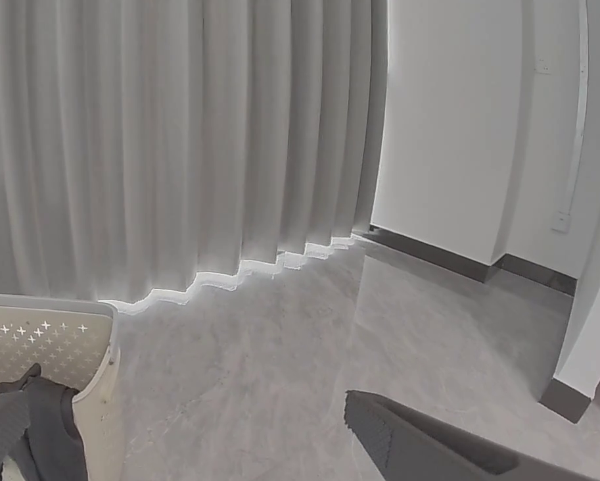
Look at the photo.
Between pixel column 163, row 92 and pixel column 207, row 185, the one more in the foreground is pixel column 163, row 92.
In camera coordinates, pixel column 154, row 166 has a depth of 104.8 cm.
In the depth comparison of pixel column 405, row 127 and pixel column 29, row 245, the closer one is pixel column 29, row 245.
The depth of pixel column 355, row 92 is 168.7 cm.
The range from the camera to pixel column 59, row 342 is 54.5 cm.
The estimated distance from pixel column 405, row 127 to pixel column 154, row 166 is 136.4 cm.
